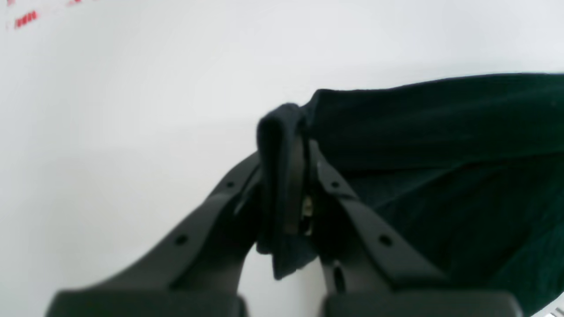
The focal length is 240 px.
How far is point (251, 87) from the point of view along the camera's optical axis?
171 millimetres

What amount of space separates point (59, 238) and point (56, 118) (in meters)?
0.091

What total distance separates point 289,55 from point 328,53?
0.092 ft

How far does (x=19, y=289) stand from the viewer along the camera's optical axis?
0.610ft

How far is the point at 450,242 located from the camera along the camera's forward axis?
0.165 m

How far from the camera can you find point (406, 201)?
0.163 meters

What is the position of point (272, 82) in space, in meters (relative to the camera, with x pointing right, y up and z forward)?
(-0.010, 0.056, 0.171)

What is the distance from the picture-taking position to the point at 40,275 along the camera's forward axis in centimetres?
18.5

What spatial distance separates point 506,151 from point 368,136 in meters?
0.096

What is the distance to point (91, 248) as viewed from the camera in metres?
0.181

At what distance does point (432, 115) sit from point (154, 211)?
0.689ft

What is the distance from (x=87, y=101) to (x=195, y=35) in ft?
0.295

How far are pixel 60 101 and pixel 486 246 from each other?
318 mm

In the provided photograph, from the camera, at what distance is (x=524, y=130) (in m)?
0.159

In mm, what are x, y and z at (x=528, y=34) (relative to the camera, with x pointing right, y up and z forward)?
(177, 93, 171)

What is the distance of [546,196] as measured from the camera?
162 millimetres

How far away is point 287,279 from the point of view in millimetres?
188

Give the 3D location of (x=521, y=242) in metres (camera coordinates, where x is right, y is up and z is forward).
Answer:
(0.163, -0.056, 0.163)
